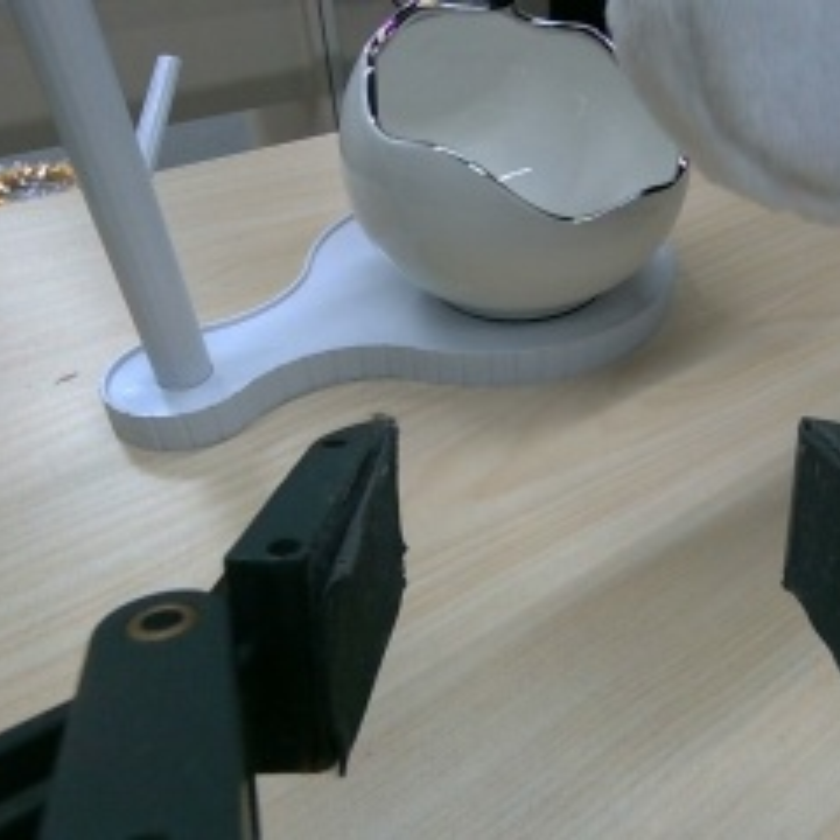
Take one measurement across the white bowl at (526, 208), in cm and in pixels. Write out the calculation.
Actual span ≈ 12.2 cm
Opposite edges: (341, 130), (680, 201)
Apparent span = √((680 - 341)² + (201 - 130)²) = 346 px
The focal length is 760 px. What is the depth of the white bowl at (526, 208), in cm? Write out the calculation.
Depth = focal length × actual span / apparent span = 760 × 12.2 / 346 = 26.8 cm
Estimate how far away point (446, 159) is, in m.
0.24
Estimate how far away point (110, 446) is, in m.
0.26
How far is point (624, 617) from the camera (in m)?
0.21
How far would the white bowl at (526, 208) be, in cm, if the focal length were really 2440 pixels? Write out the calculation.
Depth = focal length × actual span / apparent span = 2440 × 12.2 / 346 = 86.0 cm
